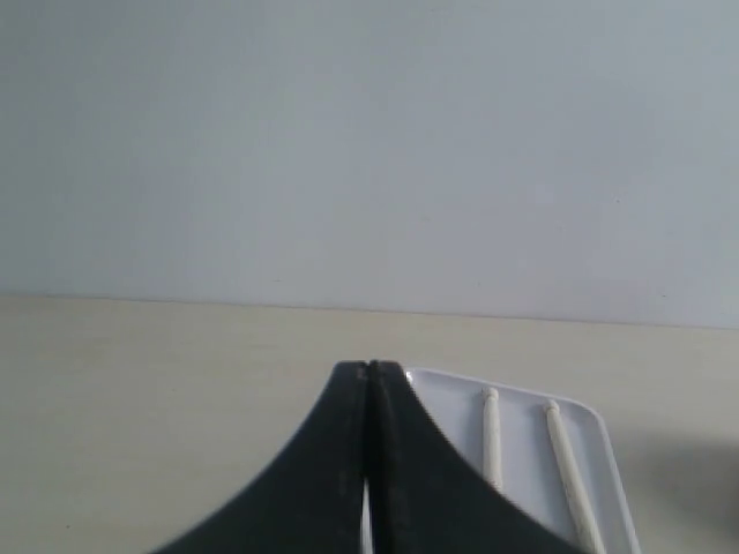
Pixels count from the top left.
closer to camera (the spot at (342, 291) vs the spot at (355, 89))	spot at (355, 89)
